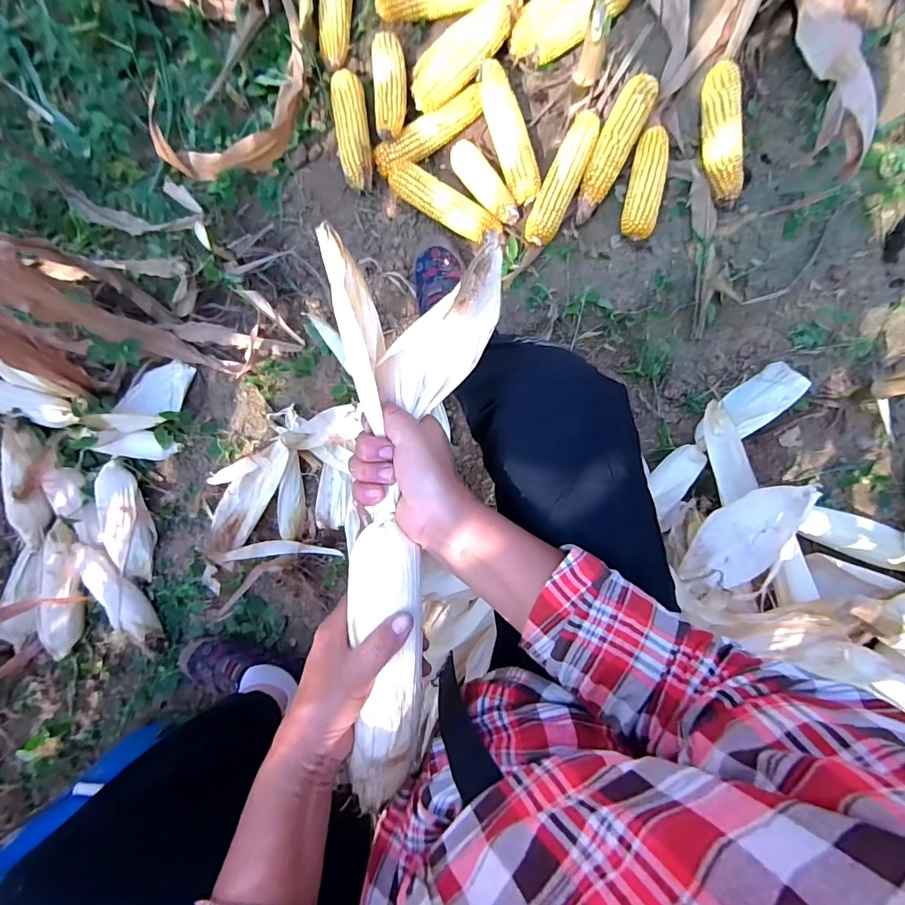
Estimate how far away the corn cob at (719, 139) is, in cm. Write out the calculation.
Endpoints: (722, 58), (721, 203)
Actual size ≈ 22.7 cm
Size in the image = sqrt((722 - 721)^2 + (203 - 58)^2) = 145 px
Focal length ≈ 450 px
Depth = focal length * actual size / size in the image = 450 * 22.7 / 145 = 70.4 cm
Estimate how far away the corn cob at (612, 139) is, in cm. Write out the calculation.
Endpoints: (650, 74), (576, 223)
Actual size ≈ 26.3 cm
Size in the image = sqrt((650 - 576)^2 + (223 - 74)^2) = 166 px
Depth = focal length * actual size / size in the image = 450 * 26.3 / 166 = 71.3 cm
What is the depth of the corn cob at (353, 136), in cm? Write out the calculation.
Endpoints: (344, 67), (360, 190)
Actual size ≈ 20.6 cm
Size in the image = sqrt((360 - 344)^2 + (190 - 67)^2) = 124 px
Depth = focal length * actual size / size in the image = 450 * 20.6 / 124 = 74.8 cm
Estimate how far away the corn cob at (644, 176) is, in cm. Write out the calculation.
Endpoints: (659, 124), (634, 242)
Actual size ≈ 18.9 cm
Size in the image = sqrt((659 - 634)^2 + (242 - 124)^2) = 121 px
Depth = focal length * actual size / size in the image = 450 * 18.9 / 121 = 70.3 cm
